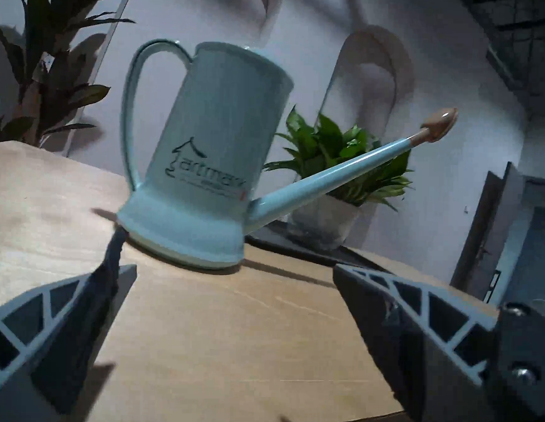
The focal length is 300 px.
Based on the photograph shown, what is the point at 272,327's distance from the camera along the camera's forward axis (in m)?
0.244

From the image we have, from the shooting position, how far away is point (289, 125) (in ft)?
2.258

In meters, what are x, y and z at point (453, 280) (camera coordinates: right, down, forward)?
(2.263, 0.875, 3.708)

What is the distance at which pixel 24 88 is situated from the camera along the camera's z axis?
1.073m

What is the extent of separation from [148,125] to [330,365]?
175.5 cm

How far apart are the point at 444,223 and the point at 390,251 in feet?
3.776

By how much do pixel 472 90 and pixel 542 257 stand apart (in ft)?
10.576

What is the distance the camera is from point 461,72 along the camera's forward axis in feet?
8.677

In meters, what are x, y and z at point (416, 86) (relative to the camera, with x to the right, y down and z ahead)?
(1.203, -1.006, 2.378)

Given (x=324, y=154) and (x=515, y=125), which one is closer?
(x=324, y=154)

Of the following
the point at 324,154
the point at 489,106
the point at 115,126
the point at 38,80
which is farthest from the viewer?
the point at 489,106

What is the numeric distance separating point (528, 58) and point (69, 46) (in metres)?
4.935

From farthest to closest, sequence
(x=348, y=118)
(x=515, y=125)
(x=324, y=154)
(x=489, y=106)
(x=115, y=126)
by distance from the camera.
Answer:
1. (x=515, y=125)
2. (x=489, y=106)
3. (x=348, y=118)
4. (x=115, y=126)
5. (x=324, y=154)

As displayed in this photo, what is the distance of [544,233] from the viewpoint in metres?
4.211

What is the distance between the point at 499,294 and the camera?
464.2cm

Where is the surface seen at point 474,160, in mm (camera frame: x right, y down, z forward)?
(2392, -572, 3415)

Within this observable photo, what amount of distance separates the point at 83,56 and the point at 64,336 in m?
1.666

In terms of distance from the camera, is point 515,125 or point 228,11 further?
point 515,125

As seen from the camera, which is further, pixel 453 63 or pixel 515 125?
pixel 515 125

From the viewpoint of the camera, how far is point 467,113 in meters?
2.827

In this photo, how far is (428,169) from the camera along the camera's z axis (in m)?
2.668

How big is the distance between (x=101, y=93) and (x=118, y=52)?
0.409 metres

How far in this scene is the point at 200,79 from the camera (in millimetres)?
278
